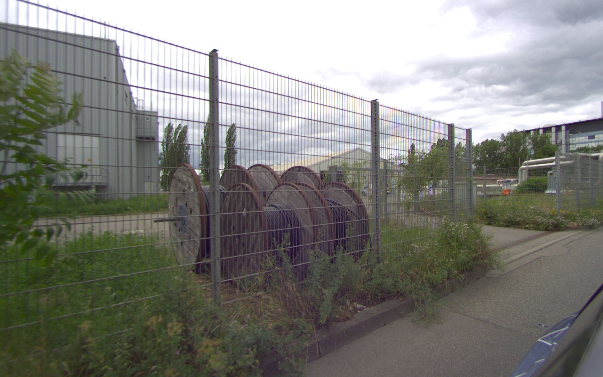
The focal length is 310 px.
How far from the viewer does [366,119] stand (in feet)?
14.0

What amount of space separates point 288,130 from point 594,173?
1646 centimetres

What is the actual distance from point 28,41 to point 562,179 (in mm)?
13928

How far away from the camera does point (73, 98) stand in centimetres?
197

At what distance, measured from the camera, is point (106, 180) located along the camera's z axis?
23.3 metres

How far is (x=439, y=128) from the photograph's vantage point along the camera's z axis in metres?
5.73

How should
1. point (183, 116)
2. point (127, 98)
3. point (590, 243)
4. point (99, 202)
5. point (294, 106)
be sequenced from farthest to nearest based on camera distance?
point (99, 202) → point (590, 243) → point (294, 106) → point (183, 116) → point (127, 98)

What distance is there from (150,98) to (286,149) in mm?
1418

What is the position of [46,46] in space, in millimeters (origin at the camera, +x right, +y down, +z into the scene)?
(-1639, -868, 2032)

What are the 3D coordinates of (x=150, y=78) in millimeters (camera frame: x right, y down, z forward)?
(-1145, -797, 2428)

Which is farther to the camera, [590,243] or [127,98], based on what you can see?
[590,243]

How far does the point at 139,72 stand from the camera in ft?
7.99

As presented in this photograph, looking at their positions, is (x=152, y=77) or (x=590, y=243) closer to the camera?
(x=152, y=77)

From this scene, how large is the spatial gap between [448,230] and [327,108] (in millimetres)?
3469

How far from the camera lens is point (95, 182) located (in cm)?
2079

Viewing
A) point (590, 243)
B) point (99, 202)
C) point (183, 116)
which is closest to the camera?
point (183, 116)

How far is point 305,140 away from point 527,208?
11.3 m

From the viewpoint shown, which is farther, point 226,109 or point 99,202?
point 99,202

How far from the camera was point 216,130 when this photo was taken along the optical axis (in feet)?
9.32

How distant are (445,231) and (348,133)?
289 centimetres

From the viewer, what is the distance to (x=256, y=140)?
311cm

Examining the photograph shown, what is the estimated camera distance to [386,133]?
464 cm

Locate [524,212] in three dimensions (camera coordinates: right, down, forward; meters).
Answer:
(8.19, 0.97, 11.23)
